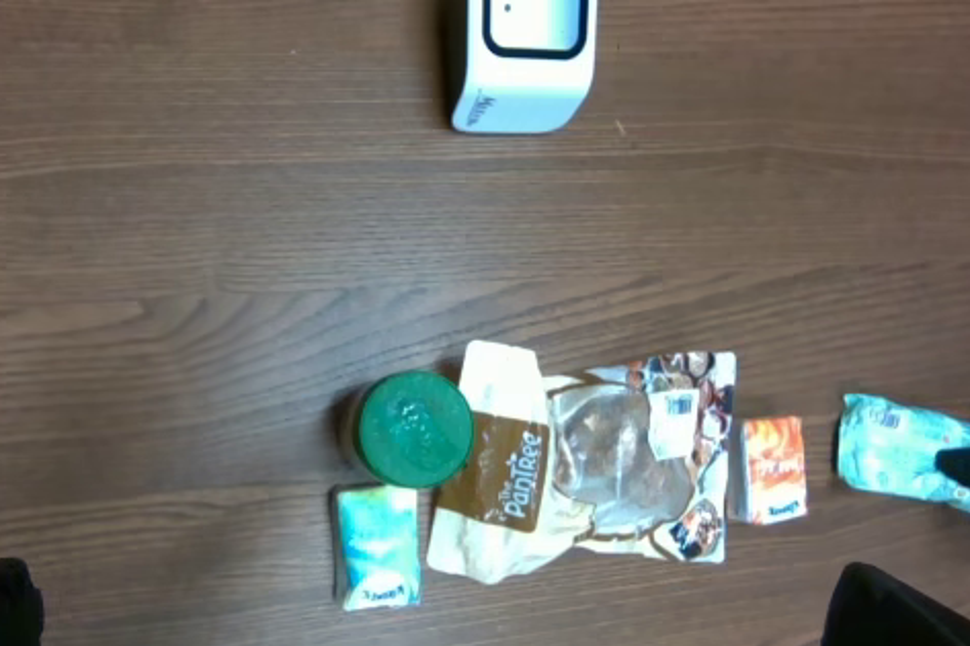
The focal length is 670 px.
the ribbed green lid grip opening ... 6 cm
the ribbed green lid depth value ... 37 cm
